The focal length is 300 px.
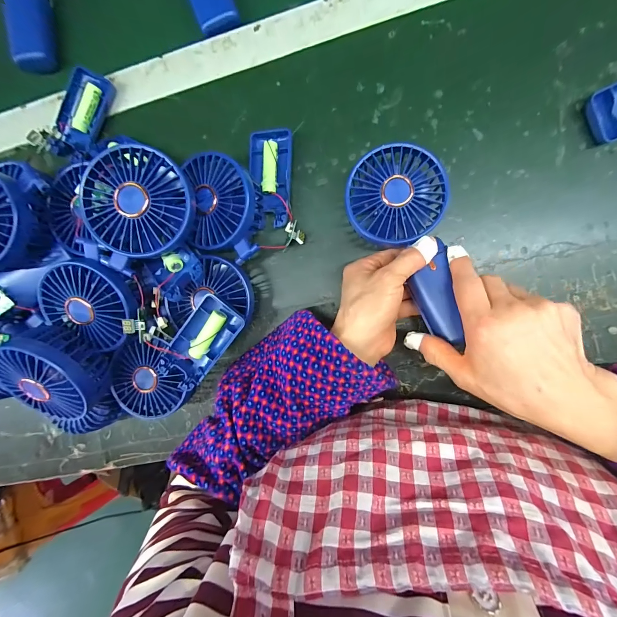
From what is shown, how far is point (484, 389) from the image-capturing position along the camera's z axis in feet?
0.718

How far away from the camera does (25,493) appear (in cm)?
66.8

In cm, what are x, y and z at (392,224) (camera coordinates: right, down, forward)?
(7.4, -7.3, 26.6)

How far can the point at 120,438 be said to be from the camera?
362 millimetres

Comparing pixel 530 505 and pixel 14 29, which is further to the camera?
pixel 14 29

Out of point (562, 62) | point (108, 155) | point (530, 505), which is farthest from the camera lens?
point (562, 62)

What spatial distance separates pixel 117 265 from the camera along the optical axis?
0.864ft

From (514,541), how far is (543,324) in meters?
0.129

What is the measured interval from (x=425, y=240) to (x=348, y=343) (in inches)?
4.31

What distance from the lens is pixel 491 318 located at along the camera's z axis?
209mm

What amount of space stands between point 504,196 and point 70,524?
112.3 cm

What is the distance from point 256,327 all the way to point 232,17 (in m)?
0.326

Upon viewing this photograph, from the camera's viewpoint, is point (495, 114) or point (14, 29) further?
point (14, 29)

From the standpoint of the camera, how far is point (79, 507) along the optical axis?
2.562ft

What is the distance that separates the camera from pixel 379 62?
0.297 m

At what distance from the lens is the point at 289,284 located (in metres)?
0.329

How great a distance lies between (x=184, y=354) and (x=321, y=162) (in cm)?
23.6

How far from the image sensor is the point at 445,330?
0.259 m

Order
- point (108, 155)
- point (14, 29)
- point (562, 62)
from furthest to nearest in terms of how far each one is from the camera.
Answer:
1. point (14, 29)
2. point (562, 62)
3. point (108, 155)

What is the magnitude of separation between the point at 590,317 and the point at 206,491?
1.255 feet

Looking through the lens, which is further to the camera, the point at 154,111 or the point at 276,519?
the point at 154,111

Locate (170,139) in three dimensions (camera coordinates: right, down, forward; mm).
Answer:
(-148, -181, 327)

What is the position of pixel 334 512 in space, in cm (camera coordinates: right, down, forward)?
(1.5, 11.7, 17.4)
